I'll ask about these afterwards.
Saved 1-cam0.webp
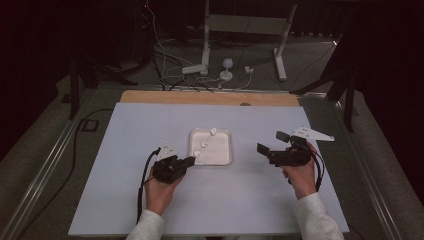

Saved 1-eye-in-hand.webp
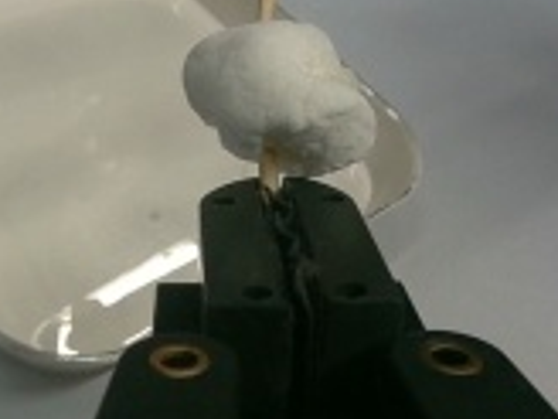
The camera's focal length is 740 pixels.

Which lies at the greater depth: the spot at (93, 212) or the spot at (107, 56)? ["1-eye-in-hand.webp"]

the spot at (107, 56)

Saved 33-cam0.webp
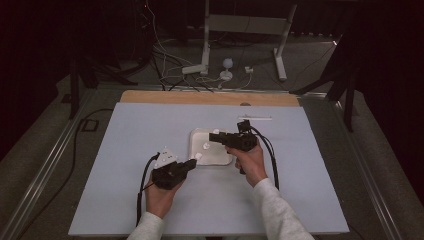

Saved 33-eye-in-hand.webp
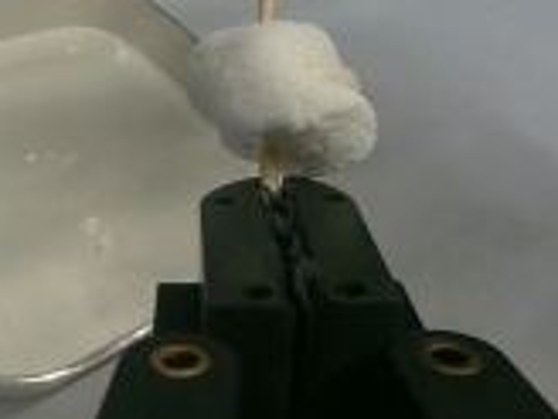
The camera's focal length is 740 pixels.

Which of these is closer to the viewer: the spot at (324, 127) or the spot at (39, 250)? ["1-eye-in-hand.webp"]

the spot at (324, 127)

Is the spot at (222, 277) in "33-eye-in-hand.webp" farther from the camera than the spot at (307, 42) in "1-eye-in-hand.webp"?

no

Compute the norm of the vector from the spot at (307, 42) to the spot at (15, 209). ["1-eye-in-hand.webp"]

approx. 4 in

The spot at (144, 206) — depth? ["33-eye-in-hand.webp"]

approx. 9 in

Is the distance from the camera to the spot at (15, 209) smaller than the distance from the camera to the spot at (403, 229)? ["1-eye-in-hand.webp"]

yes

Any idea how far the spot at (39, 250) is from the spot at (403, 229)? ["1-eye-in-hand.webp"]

approx. 4 in

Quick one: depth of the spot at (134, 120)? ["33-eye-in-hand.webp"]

approx. 10 in

